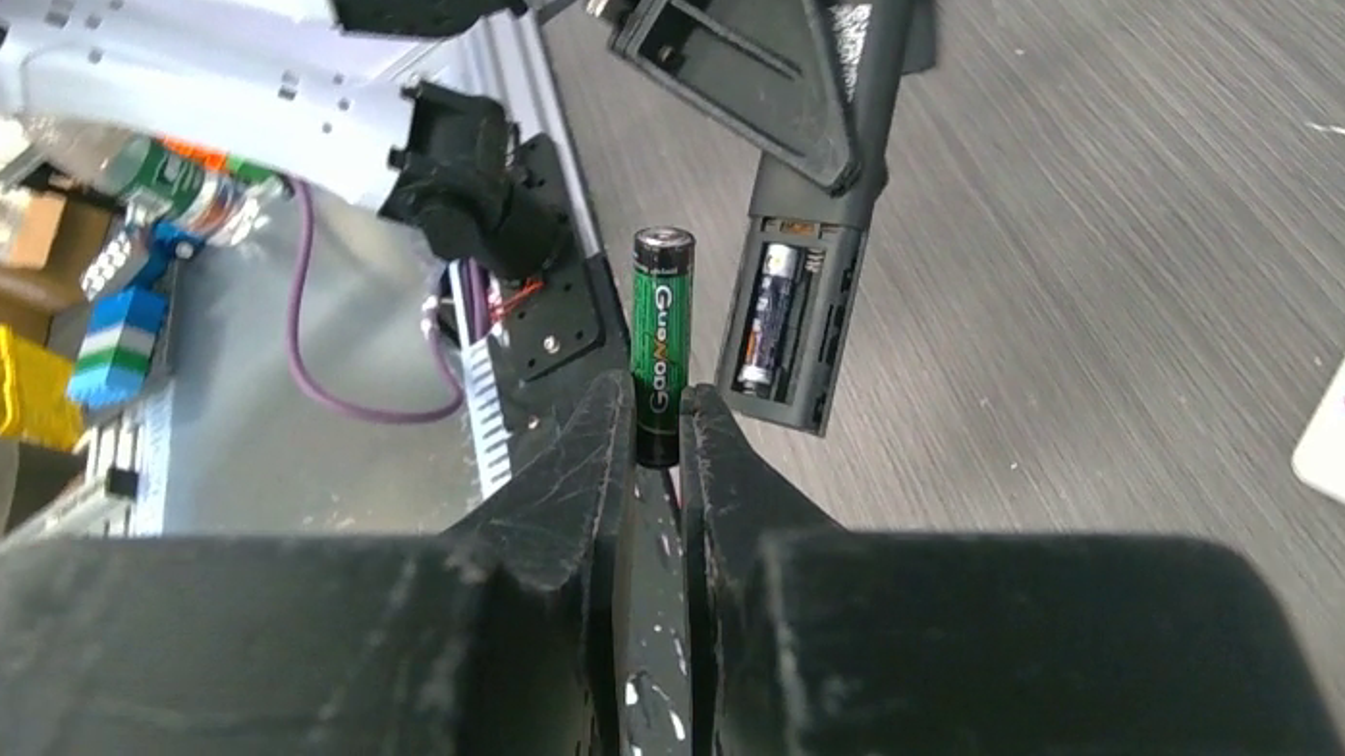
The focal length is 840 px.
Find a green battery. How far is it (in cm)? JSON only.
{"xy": [664, 245], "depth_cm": 13.0}
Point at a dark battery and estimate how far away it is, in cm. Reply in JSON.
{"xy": [778, 272], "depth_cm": 25.1}
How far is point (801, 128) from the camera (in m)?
0.25
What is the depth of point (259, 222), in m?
0.83
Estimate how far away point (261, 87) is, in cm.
44.0
